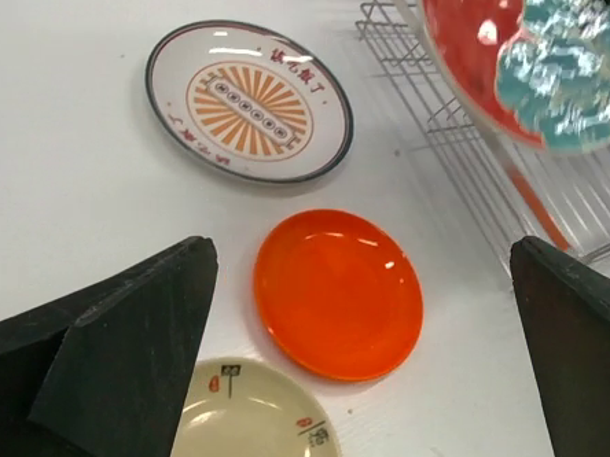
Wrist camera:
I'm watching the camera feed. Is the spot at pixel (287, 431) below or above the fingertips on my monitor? Below.
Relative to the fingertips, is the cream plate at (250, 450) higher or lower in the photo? Lower.
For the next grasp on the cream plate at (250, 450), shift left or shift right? Left.
